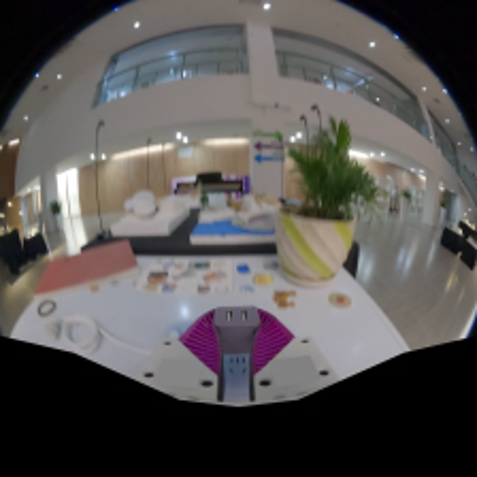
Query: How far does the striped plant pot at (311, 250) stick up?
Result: The striped plant pot at (311, 250) stands 15 cm high.
